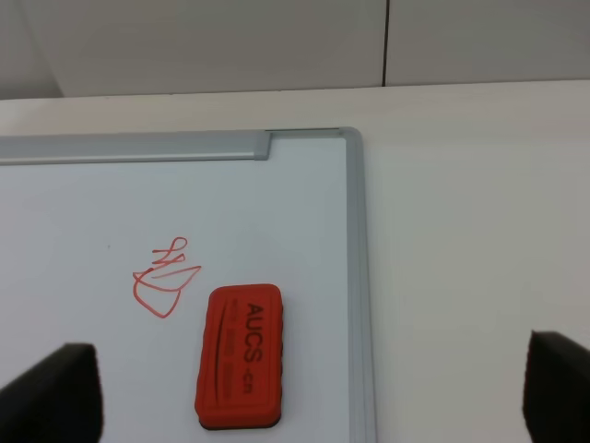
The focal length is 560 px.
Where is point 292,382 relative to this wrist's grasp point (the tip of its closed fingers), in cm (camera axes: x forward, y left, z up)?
(27.8, 0.6, -8.3)

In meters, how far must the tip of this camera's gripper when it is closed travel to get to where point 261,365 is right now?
0.278

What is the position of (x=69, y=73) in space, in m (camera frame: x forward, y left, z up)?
(0.682, 0.274, 0.180)

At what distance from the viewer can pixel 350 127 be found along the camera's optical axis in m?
0.600

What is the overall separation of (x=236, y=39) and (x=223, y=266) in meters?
0.293

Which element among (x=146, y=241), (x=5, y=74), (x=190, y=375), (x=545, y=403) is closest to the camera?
(x=545, y=403)

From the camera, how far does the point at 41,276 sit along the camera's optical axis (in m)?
0.486

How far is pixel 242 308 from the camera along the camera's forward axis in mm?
424

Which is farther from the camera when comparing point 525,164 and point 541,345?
point 525,164

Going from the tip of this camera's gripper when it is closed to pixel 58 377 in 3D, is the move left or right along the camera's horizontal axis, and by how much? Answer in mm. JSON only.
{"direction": "left", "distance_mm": 45}

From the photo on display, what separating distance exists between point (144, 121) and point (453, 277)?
0.396 meters

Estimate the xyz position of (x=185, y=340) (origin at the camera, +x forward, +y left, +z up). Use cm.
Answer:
(43.0, 8.5, -8.9)

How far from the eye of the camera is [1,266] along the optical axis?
498 mm

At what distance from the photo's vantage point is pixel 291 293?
453 mm

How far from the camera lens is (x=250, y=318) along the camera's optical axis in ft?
1.367

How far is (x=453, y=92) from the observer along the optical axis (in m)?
0.642

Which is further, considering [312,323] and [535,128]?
[535,128]

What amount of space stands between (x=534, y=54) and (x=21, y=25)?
1.898ft

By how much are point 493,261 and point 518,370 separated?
9.9cm

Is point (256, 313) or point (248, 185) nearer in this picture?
point (256, 313)

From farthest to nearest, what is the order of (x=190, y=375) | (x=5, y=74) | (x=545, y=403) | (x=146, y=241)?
(x=5, y=74)
(x=146, y=241)
(x=190, y=375)
(x=545, y=403)

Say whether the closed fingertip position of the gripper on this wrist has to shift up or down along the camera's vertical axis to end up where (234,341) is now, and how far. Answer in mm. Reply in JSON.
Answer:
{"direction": "down", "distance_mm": 56}

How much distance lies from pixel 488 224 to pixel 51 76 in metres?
0.535

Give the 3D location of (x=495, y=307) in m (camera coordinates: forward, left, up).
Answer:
(0.433, -0.152, -0.065)

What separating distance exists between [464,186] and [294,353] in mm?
236

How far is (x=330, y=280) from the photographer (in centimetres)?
46.0

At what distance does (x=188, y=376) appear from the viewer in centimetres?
40.9
